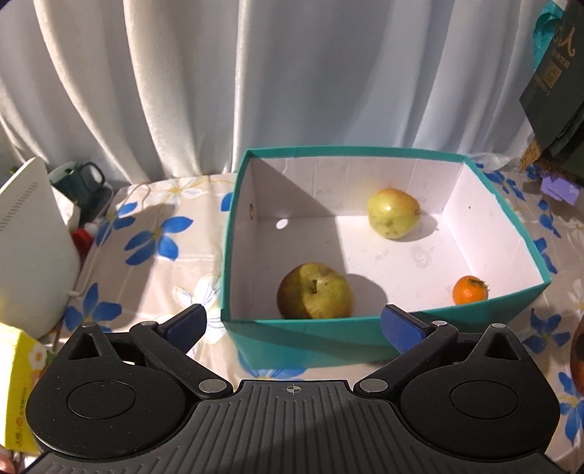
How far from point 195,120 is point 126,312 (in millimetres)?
284

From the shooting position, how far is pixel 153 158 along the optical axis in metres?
0.42

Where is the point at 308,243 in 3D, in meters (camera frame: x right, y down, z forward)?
(0.020, 0.003, 0.340)

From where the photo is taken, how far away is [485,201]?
0.27 meters

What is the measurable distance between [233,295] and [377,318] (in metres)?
0.10

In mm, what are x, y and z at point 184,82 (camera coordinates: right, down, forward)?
(-149, -218, 311)

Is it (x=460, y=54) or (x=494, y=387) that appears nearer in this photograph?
(x=494, y=387)

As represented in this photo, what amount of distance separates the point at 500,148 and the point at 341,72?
0.45 metres

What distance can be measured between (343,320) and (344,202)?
0.23 m

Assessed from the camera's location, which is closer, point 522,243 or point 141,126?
point 522,243

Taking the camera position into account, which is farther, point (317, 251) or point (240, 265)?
point (317, 251)

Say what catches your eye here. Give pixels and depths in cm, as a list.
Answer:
- white curtain (256, 73): 31.9 cm
- box (409, 151): 29.9 cm

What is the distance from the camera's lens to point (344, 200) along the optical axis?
1.152 ft

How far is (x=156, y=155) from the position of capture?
1.349 ft

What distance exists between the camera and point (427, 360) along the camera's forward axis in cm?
6.7

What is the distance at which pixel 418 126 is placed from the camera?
0.45 m

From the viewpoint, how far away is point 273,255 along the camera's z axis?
1.077 feet

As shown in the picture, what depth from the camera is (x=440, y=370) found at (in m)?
0.06
